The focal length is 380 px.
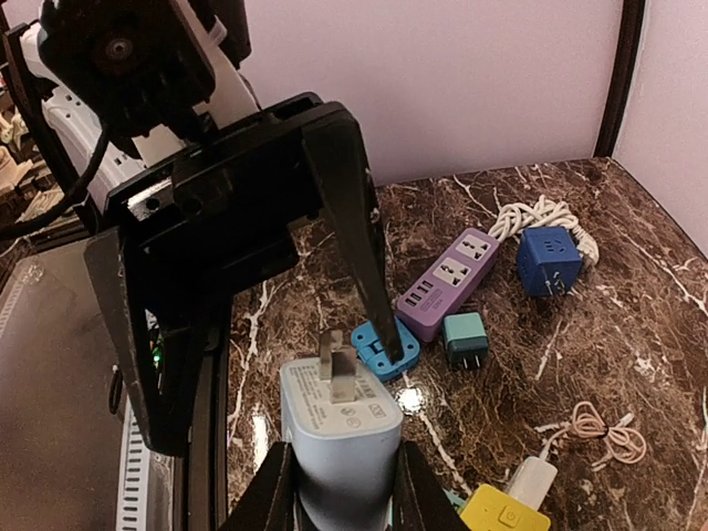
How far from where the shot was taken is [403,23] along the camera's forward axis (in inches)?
18.06

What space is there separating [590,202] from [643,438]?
378 mm

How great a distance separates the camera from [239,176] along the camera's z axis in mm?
126

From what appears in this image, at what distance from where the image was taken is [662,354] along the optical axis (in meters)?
0.327

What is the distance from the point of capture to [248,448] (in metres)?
0.335

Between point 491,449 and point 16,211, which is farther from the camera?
point 16,211

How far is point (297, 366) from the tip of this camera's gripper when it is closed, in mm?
31

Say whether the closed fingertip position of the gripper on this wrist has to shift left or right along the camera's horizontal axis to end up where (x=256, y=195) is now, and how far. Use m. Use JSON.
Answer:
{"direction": "left", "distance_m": 0.032}

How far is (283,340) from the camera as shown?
41.9 cm

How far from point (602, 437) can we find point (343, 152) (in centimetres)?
36.6

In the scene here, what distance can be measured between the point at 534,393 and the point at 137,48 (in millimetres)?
401

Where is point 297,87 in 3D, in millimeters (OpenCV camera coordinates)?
(-68, -262, 512)

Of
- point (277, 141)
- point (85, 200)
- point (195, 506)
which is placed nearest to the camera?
point (277, 141)

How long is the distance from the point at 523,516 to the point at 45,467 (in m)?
0.500

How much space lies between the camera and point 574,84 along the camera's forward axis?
54.5cm

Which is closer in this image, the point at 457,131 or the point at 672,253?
the point at 672,253

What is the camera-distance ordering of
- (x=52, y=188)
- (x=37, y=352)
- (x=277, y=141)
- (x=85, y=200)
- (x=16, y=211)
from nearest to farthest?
(x=277, y=141) → (x=37, y=352) → (x=85, y=200) → (x=52, y=188) → (x=16, y=211)

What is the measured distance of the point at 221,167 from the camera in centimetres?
12.2

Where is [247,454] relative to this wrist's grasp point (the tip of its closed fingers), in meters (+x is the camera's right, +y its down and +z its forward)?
(-0.094, 0.130, 0.237)

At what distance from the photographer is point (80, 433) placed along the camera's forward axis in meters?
0.348

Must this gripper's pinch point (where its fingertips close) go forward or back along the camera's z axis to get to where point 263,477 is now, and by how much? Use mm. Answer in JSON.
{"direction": "back", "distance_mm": 20}

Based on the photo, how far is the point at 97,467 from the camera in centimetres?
31.9

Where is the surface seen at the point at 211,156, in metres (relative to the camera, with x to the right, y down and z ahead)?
(-0.047, -0.039, 0.125)

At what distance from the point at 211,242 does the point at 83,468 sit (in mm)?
381

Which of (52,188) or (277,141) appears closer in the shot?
(277,141)

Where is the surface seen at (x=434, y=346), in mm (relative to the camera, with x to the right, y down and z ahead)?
(96, 85, 390)
